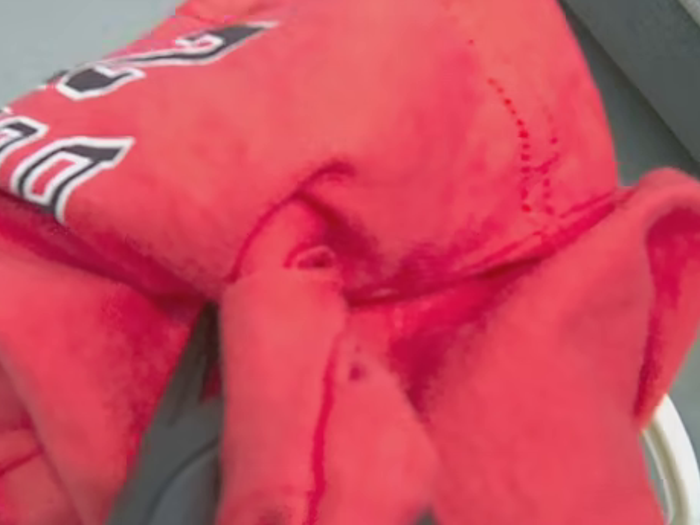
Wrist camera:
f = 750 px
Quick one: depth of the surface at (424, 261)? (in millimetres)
Somewhere near 104 millimetres.
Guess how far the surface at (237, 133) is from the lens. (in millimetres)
The depth is 95 millimetres.
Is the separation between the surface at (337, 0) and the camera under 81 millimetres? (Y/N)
N
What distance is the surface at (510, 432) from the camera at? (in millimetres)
Somewhere near 96 millimetres.
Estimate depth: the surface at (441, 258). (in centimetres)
Close to 11 centimetres.
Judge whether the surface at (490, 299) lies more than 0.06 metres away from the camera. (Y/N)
Y
